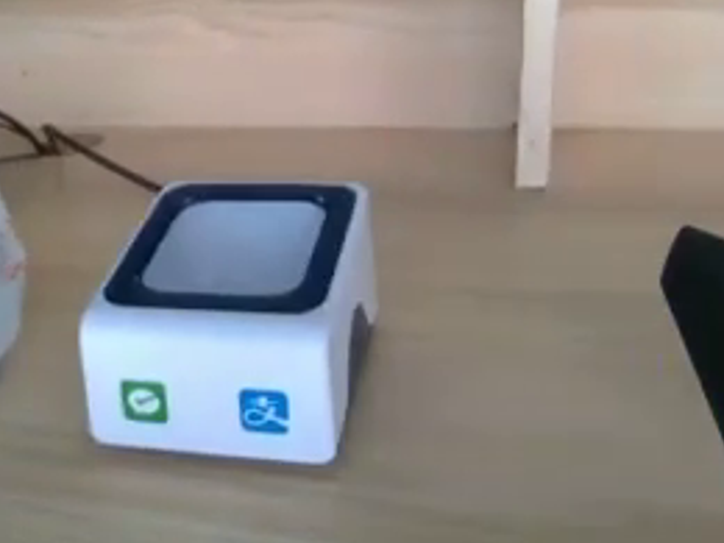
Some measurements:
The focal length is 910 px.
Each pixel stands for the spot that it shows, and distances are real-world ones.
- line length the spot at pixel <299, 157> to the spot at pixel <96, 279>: 20 cm
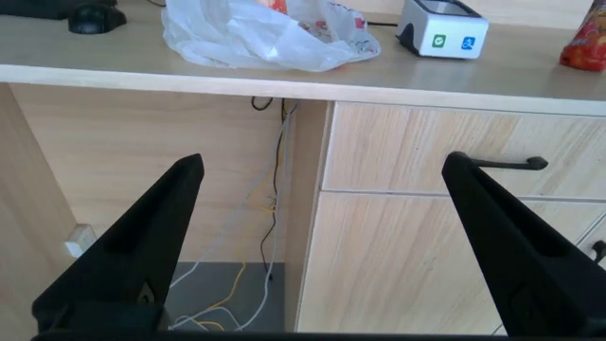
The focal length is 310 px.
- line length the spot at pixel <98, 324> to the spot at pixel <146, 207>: 4 cm
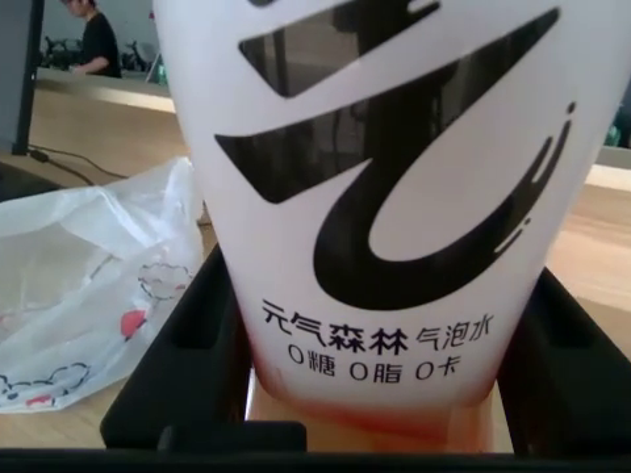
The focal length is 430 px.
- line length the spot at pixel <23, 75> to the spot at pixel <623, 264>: 74 cm
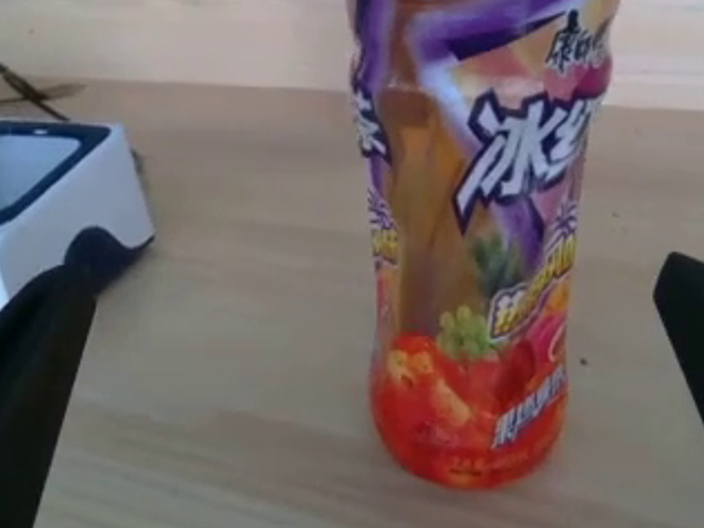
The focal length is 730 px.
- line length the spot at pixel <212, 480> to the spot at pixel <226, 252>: 17 cm
